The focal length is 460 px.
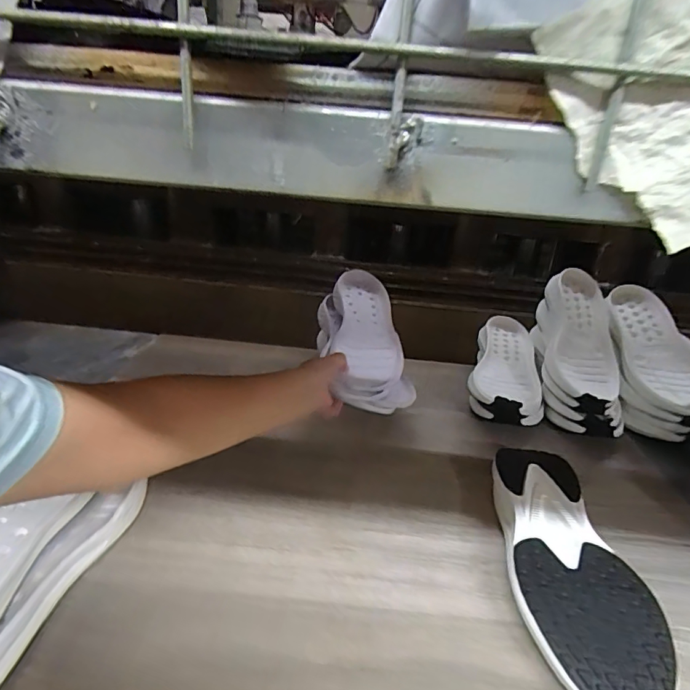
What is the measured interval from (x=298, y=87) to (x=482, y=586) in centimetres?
44.3

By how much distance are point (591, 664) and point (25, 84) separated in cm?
47.6

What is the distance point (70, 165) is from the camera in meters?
0.16

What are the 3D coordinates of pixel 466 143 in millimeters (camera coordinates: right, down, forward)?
(40, -66, 153)

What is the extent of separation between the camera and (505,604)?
0.42 meters

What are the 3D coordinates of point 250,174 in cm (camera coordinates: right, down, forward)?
(-3.3, -5.9, 16.1)

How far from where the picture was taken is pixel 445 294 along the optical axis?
1.89 metres

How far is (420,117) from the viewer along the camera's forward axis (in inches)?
5.88

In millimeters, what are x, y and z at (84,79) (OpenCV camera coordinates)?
(-86, -88, 154)

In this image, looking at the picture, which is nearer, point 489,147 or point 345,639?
point 489,147

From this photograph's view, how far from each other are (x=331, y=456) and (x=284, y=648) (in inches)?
9.81

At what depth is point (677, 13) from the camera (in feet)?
0.43

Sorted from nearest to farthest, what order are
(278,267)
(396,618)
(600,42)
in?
1. (600,42)
2. (396,618)
3. (278,267)

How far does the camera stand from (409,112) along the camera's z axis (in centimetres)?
14.9

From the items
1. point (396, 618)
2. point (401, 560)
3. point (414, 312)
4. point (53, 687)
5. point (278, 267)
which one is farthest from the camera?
point (278, 267)

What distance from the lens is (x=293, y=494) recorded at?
0.53 m

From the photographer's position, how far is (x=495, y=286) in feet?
6.88

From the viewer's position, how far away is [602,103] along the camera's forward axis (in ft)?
0.47

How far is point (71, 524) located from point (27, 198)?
2219mm

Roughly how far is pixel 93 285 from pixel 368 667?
1.48 metres

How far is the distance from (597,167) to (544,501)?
1.398 ft

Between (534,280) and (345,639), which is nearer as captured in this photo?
(345,639)

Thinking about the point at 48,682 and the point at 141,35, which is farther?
the point at 48,682
